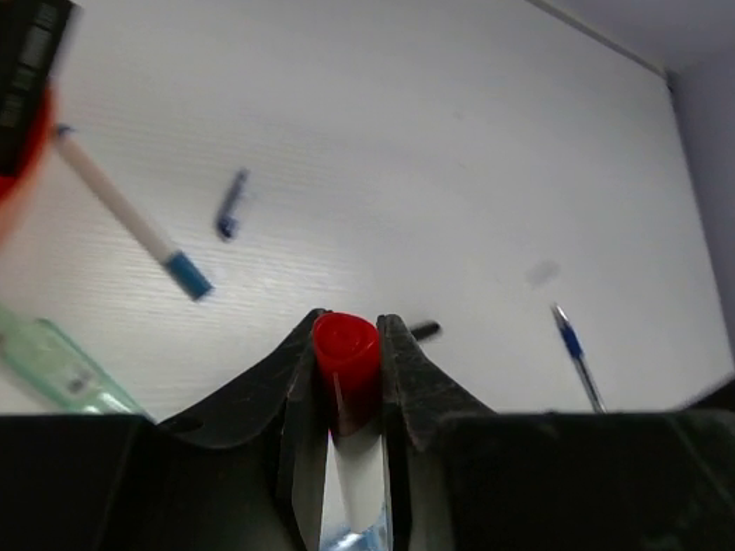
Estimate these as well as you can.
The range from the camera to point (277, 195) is 374 mm.
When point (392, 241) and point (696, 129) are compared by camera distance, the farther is point (696, 129).
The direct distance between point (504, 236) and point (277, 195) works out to 225 mm.
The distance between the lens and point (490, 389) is 441 mm.
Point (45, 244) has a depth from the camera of 287 mm.
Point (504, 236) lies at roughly 498 mm from the camera.
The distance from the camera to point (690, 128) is 833 mm.
